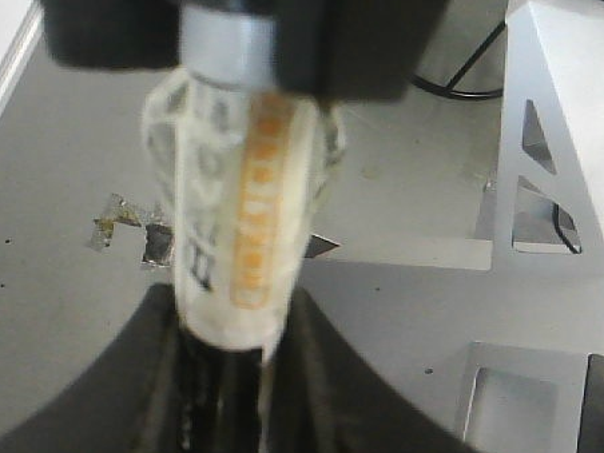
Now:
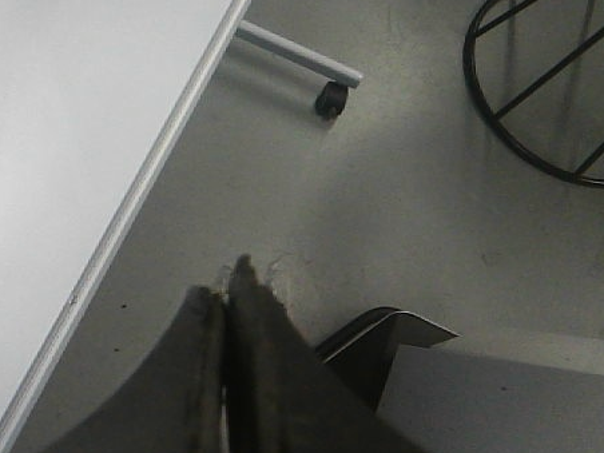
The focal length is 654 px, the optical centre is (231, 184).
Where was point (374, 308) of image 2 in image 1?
hidden
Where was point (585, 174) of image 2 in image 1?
[456, 88]
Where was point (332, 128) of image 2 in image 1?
hidden
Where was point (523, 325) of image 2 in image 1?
[399, 232]
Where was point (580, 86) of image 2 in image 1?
[452, 2]
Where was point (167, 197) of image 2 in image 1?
[47, 125]
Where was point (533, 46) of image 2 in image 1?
out of view
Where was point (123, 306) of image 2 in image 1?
[7, 240]
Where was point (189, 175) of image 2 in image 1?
[69, 101]
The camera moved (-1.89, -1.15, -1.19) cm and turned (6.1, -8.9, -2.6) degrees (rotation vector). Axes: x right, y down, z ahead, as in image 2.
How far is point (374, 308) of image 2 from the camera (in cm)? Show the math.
In image 1: hidden, so can't triangulate
Estimated depth ≈ 111.9 cm
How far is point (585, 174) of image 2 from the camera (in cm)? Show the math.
In image 1: (456, 88)
Lens distortion: small
Corrected for the turn = (456, 88) rotated by (-6.1, 8.9, 2.6) degrees = (577, 167)
Disparity in x = 577 - 585 = -8 px, too small to triangulate
Estimated depth ≈ 127.0 cm
